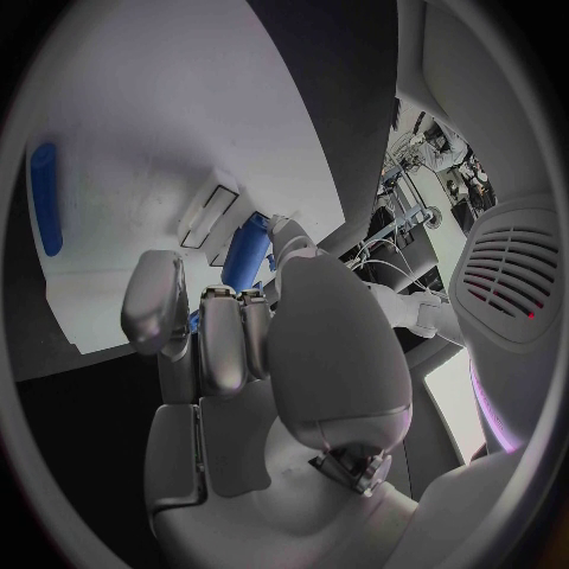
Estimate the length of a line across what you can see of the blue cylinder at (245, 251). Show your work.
Real size ≈ 3.0 cm
Opposite edges: (230, 245), (263, 259)
Size in pixels = √((263 − 230)² + (259 − 245)²) = 36 px
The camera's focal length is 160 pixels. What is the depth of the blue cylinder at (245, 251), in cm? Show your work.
Depth = focal length × real size / size in pixels = 160 × 3.0 / 36 = 13.3 cm
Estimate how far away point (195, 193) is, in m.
0.096
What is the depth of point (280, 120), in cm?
8.2
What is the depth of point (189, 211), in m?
0.103
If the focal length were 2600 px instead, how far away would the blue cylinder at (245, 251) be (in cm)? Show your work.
Depth = focal length × real size / size in pixels = 2600 × 3.0 / 36 = 216.7 cm
